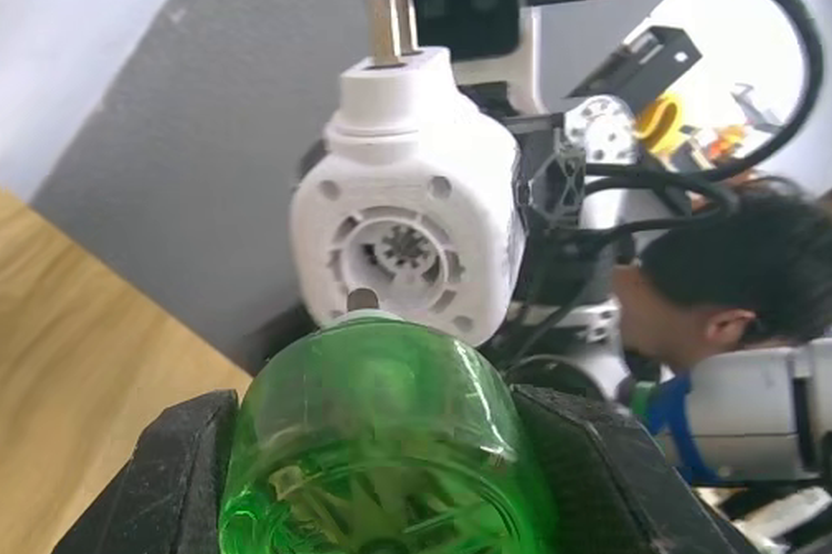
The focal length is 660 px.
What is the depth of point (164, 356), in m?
0.533
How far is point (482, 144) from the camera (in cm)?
14.8
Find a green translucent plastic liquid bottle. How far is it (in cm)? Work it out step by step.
Pixel: (385, 518)
Opposite edges: (226, 487), (545, 487)
Size in the image = 545 - 226 = 319 px
Actual size ~ 4.1 cm
Depth = focal length * actual size / size in the image = 660 * 4.1 / 319 = 8.5 cm
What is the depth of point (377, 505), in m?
0.084
